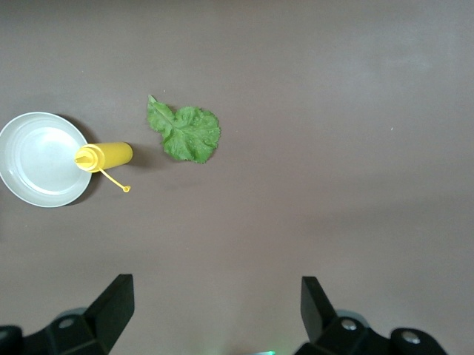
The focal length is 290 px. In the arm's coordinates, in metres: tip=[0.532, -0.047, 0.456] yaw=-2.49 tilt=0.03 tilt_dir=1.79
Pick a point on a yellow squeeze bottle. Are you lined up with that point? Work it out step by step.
Yellow squeeze bottle: at (98, 157)
Going straight down, the gripper lands at: (234, 176)
Error right in the image ≈ -0.218 m
Error up in the image ≈ 0.053 m
Image right, in the arm's axes = (cos(yaw), sin(yaw)) = (cos(-2.49), sin(-2.49)) = (-0.795, -0.606)
Image up, in the arm's axes = (-sin(yaw), cos(yaw)) = (0.606, -0.795)
Move = error right * image right + error up * image up = -0.218 * (-0.795, -0.606) + 0.053 * (0.606, -0.795) = (0.205, 0.090) m
New position = tip + move = (0.532, -0.047) + (0.205, 0.090) = (0.737, 0.043) m
Length of the move = sqrt(0.205^2 + 0.090^2) = 0.224 m
Lined up (within 0.02 m)? 0.224 >= 0.02, so no
